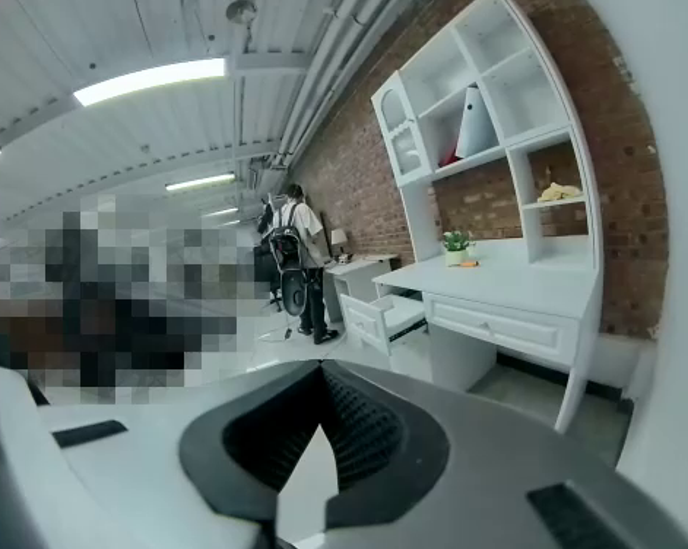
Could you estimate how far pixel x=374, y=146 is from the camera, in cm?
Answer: The estimated depth of pixel x=374, y=146 from the camera is 186.0 centimeters.
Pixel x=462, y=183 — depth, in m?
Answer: In camera coordinates, pixel x=462, y=183 has a depth of 1.267 meters.
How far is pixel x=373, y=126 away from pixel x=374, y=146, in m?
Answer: Going straight from pixel x=373, y=126 to pixel x=374, y=146 covers 0.190 meters.
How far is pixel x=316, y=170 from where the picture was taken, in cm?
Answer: Seen from the camera, pixel x=316, y=170 lies at a depth of 309.0 centimeters.
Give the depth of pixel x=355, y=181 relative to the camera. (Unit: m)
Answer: In this image, the depth of pixel x=355, y=181 is roughly 2.323 meters.
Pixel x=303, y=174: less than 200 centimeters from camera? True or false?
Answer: false
